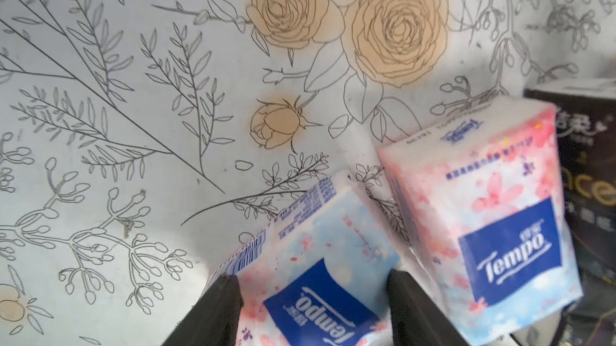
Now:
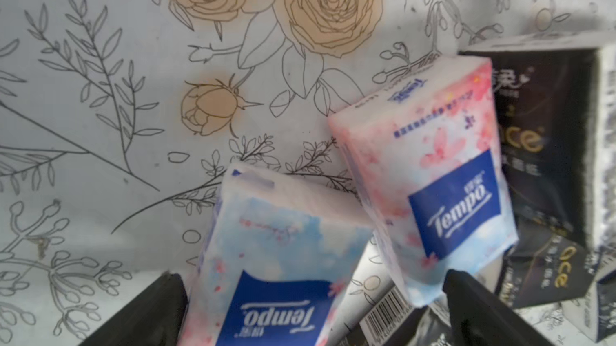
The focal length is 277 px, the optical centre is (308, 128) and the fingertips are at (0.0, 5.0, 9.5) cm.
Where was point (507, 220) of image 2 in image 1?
[569, 273]
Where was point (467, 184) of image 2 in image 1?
[523, 231]
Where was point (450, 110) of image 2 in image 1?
[506, 156]
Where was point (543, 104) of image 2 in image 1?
out of view
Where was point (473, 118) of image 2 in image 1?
[532, 165]
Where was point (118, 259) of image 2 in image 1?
[183, 248]
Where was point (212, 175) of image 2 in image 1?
[270, 185]
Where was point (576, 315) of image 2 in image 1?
out of view
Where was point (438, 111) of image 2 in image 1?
[494, 156]
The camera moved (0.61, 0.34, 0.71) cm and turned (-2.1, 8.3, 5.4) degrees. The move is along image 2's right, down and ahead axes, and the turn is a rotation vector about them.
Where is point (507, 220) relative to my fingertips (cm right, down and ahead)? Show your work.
In image 1: (569, 273)
Lens distortion: small
With the camera's turn undone = (569, 273) rotated by (2.1, -8.3, -5.4) degrees = (509, 225)
Parallax in y = 225 - 220 = 5 px, too small to triangulate
Depth ≈ 10.5 cm
Right of the camera ≈ 7.6 cm
Down from the camera ≈ 3.3 cm
Offset = (right, down, depth) - fingertips = (7.6, 3.3, 10.5) - (0.0, 5.0, 9.5) = (7.6, -1.7, 1.0) cm
Would the fingertips close on that exact spot? no
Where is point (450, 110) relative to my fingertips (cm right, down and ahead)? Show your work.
In image 1: (506, 156)
Lens distortion: small, but non-square pixels can throw off triangulation
Depth ≈ 8.5 cm
Right of the camera = (x - centre x) × depth / focal length = (450 - 308) × 8.5 / 277 = 4.4 cm
Down from the camera = (y - centre y) × depth / focal length = (110 - 128) × 8.5 / 277 = -0.6 cm
Offset = (right, down, depth) - fingertips = (4.4, -0.6, 8.5) - (0.0, 5.0, 9.5) = (4.4, -5.6, -1.0) cm
Would the fingertips close on that exact spot? no
